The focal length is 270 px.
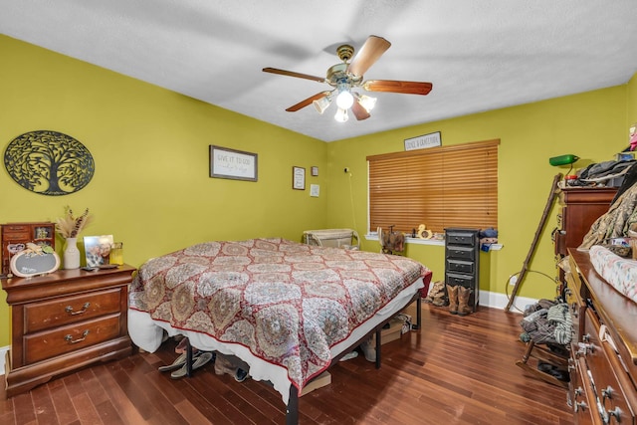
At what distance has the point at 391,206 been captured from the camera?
4.39 m

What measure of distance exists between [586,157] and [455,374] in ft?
8.84

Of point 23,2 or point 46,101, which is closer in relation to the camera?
point 23,2

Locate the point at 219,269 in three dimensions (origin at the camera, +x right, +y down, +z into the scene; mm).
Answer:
(-842, 482, 2326)

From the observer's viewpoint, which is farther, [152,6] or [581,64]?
[581,64]

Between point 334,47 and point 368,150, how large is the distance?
259 cm

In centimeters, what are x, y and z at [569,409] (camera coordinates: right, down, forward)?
(156, 122, 170)

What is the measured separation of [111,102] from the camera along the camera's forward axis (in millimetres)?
2559

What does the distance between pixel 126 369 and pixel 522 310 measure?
4111mm

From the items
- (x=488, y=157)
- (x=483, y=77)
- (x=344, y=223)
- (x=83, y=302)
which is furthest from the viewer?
(x=344, y=223)

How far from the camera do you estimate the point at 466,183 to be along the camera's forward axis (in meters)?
3.69

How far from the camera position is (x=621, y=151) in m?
2.65

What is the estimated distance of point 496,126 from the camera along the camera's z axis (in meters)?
3.43

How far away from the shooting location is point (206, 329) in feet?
6.07

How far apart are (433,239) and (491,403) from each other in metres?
2.34

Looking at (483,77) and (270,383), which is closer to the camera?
(270,383)

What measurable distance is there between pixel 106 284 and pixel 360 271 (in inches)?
82.6

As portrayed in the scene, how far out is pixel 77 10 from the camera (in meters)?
1.77

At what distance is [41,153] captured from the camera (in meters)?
2.20

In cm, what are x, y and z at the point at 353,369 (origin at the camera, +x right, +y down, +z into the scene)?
(28, 125, 217)

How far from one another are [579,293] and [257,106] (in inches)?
130

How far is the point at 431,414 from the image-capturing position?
1.68 metres

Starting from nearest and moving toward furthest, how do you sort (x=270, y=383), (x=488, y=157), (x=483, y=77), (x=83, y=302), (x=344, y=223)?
(x=270, y=383) < (x=83, y=302) < (x=483, y=77) < (x=488, y=157) < (x=344, y=223)
